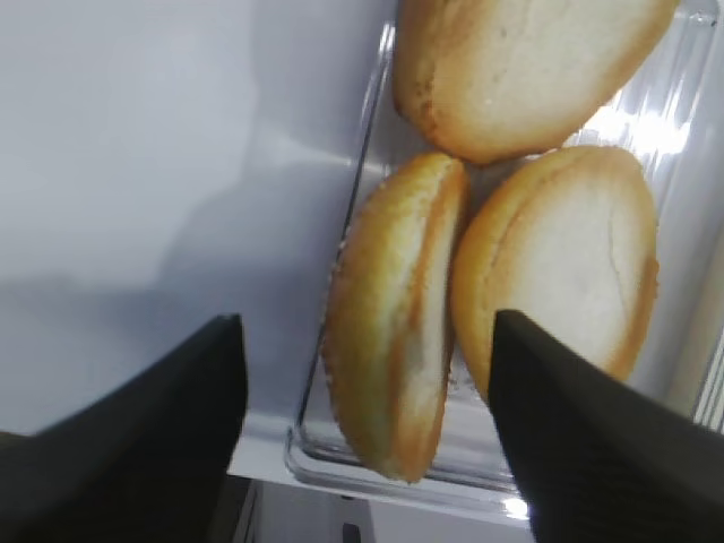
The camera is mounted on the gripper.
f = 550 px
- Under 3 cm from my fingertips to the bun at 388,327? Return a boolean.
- true
